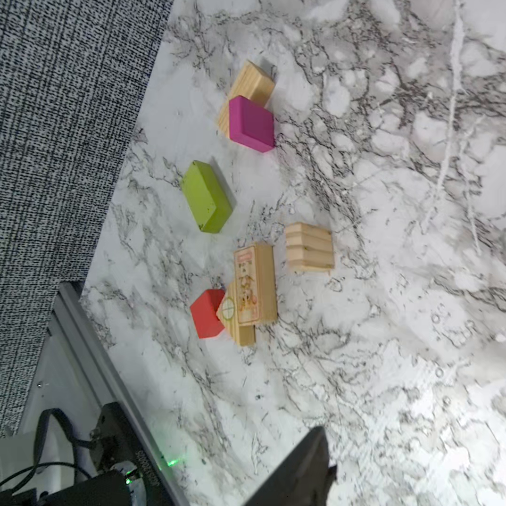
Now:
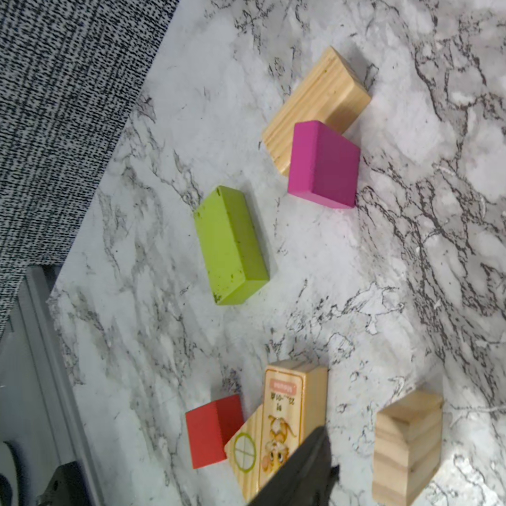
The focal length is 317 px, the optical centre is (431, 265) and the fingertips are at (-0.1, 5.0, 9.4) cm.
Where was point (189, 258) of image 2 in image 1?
[181, 220]
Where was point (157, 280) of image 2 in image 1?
[161, 245]
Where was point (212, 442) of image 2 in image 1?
[208, 316]
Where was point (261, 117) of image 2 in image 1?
[216, 115]
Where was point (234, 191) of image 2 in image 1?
[204, 163]
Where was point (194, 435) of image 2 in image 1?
[196, 317]
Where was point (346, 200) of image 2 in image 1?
[268, 142]
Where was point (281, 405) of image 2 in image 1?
[245, 268]
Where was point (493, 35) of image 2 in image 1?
[329, 32]
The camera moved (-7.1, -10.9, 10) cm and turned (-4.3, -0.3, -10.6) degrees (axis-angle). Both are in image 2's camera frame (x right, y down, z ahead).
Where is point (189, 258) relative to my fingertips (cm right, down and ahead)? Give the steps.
Same point in image 1: (181, 220)
Lens distortion: small
Without the rotation = (181, 220) rotated by (4.3, 0.3, 10.6) degrees = (194, 150)
Parallax in y = 150 - 258 = -108 px
Pixels from centre = 150 - 265 = -115 px
Depth = (focal length · move down - pixels from centre · move ahead) / parallax = (317 · (-10.9) - (-115) · 10) / (-108) = (-3455.3 - (-1150)) / (-108) = -2305.3 / (-108) = 21.3 cm
Right of the camera = (x - centre x) · depth / focal length = (189 - 431) · 21.3 / 317 = -16.3 cm
Down from the camera = (y - centre y) · depth / focal length = (258 - 265) · 21.3 / 317 = -0.5 cm
Offset = (right, down, depth) - fingertips = (-16.3, -0.5, 21.3) - (-0.1, 5.0, 9.4) = (-16.2, -5.5, 11.9) cm
Would the fingertips close on that exact spot? no
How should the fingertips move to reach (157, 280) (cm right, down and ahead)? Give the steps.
Same point in image 1: (161, 245)
Lens distortion: small
Without the rotation = (161, 245) rotated by (4.3, 0.3, 10.6) degrees = (171, 171)
Parallax in y = 171 - 280 = -109 px
Pixels from centre = 171 - 265 = -94 px
Depth = (focal length · move down - pixels from centre · move ahead) / parallax = (317 · (-10.9) - (-94) · 10) / (-109) = (-3455.3 - (-940)) / (-109) = -2515.3 / (-109) = 23.1 cm
Right of the camera = (x - centre x) · depth / focal length = (157 - 431) · 23.1 / 317 = -20.0 cm
Down from the camera = (y - centre y) · depth / focal length = (280 - 265) · 23.1 / 317 = 1.1 cm
Offset = (right, down, depth) - fingertips = (-20.0, 1.1, 23.1) - (-0.1, 5.0, 9.4) = (-19.9, -3.9, 13.7) cm
Would the fingertips close on that exact spot? no
